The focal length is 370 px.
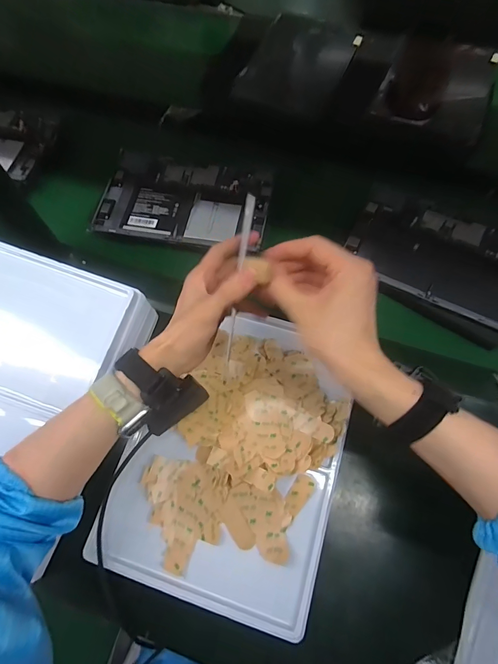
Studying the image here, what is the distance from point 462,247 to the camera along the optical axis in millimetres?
521

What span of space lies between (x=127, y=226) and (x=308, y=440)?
0.395 meters

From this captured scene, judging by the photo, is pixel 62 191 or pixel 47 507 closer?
pixel 47 507

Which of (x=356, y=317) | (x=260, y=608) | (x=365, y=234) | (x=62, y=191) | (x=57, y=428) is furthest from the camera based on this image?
(x=62, y=191)

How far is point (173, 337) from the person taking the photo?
344 millimetres

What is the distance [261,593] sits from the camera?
0.383 metres

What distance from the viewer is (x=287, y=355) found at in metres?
0.460

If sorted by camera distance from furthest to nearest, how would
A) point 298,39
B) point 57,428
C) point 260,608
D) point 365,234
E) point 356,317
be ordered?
1. point 298,39
2. point 365,234
3. point 260,608
4. point 57,428
5. point 356,317

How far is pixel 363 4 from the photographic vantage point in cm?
77.9

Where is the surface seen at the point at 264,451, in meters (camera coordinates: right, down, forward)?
(0.018, 0.133, 0.412)

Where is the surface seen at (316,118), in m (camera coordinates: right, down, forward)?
(0.121, -0.386, 0.668)

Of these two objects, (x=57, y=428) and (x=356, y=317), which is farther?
(x=57, y=428)

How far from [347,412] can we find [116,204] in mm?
449

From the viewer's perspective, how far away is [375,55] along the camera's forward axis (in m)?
0.675

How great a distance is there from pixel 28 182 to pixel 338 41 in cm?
61.3

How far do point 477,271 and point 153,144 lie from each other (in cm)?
58.6

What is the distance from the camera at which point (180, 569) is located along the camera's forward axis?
38.6 cm

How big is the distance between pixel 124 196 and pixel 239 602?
556 millimetres

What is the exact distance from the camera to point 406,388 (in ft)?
0.920

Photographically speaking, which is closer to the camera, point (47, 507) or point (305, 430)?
point (47, 507)

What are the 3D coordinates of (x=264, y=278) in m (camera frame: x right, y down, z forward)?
(0.014, -0.050, 0.341)

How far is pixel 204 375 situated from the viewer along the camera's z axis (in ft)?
1.487

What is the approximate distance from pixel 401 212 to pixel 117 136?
507 mm
